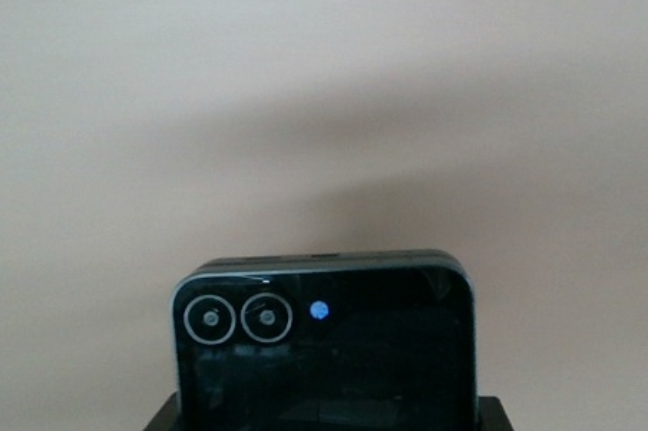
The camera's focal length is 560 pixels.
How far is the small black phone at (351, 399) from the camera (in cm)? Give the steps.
Real size ≈ 7.8 cm
Edge pixels: (181, 405), (476, 395)
Apparent size = sqrt((476 - 181)^2 + (405 - 395)^2) = 295 px
Distance = focal length * real size / apparent size = 560 * 7.8 / 295 = 14.8 cm
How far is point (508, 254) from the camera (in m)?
0.322
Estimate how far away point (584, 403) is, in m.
0.361
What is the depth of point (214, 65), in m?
0.274
